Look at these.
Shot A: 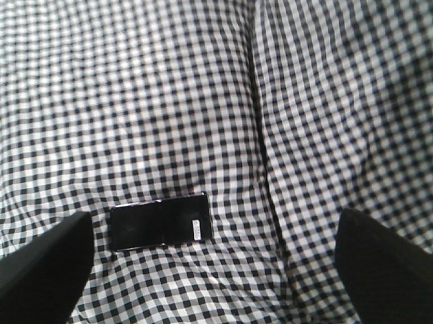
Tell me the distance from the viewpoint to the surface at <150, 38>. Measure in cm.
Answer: 57.6cm
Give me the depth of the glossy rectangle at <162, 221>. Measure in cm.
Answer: 55.0cm
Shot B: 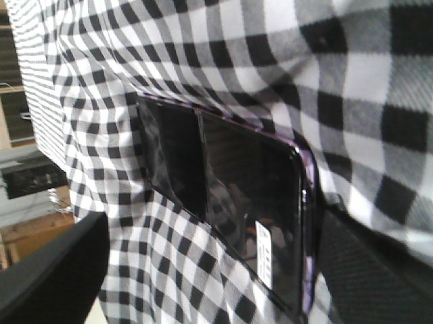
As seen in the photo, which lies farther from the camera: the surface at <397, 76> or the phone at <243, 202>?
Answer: the phone at <243, 202>
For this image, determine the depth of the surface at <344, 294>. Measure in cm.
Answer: 10.5cm
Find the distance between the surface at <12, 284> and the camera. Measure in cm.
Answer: 7.0cm
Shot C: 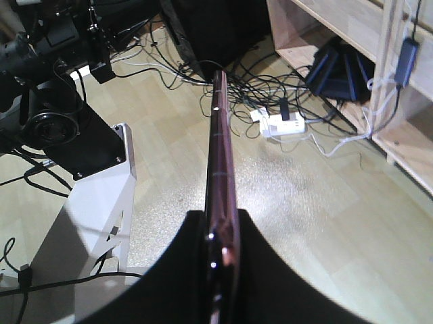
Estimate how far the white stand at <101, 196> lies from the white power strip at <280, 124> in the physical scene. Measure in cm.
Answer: 97.3cm
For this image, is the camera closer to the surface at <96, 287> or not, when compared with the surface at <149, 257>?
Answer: yes
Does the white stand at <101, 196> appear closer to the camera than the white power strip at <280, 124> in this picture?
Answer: yes
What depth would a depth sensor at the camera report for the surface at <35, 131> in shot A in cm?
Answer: 56.6cm
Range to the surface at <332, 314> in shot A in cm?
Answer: 53.3cm
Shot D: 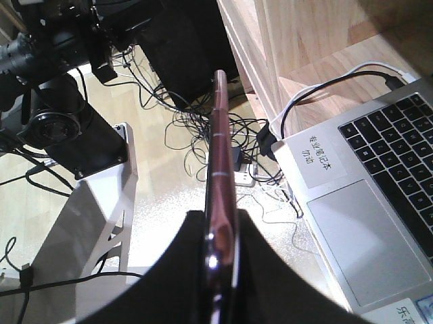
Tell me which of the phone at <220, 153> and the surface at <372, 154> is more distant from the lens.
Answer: the surface at <372, 154>
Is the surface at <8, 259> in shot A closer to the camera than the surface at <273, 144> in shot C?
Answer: yes
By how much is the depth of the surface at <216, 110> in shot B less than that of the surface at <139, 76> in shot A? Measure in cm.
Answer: 39.5cm
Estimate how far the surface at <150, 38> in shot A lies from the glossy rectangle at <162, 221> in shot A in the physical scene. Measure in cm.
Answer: 31.1cm
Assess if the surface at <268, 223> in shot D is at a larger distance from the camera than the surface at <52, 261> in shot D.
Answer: yes
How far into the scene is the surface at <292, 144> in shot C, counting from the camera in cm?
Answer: 134.3cm
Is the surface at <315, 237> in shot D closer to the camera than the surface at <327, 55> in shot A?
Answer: yes
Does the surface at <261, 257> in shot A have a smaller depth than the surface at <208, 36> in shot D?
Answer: yes
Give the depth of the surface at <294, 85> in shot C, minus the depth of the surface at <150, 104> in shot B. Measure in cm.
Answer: 126.8cm
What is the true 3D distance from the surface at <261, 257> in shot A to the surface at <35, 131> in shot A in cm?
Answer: 42.4cm
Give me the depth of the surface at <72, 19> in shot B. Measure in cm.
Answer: 23.0cm
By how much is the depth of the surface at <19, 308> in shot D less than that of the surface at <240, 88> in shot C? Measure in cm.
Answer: 111.7cm
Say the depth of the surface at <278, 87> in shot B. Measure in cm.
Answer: 10.4cm
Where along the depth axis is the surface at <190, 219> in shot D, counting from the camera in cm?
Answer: 10.6cm
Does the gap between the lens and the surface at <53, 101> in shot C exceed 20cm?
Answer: yes
